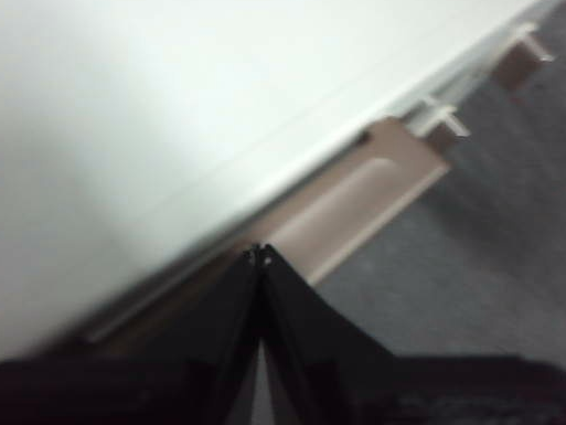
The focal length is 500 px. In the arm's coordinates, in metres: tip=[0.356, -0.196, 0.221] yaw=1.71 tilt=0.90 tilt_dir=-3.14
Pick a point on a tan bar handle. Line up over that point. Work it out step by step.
Tan bar handle: pixel (362, 187)
Where the gripper would land: (259, 289)
Gap right in the image ≈ 0.034 m
Gap up in the image ≈ 0.036 m
Image right, in the arm's axes = (cos(yaw), sin(yaw)) = (cos(1.71), sin(1.71)) = (-0.139, 0.990)
Image up, in the arm's axes = (-sin(yaw), cos(yaw)) = (-0.990, -0.139)
Move = gap right · image right + gap up · image up = 0.034 · (-0.139, 0.990) + 0.036 · (-0.990, -0.139) = (-0.040, 0.029) m
New position = tip + move = (0.356, -0.196) + (-0.040, 0.029) = (0.316, -0.167) m
Distance to move = √((-0.040)² + 0.029²) = 0.049 m
Lined up before moving (within 0.02 m)? 0.049 ≥ 0.02, so no
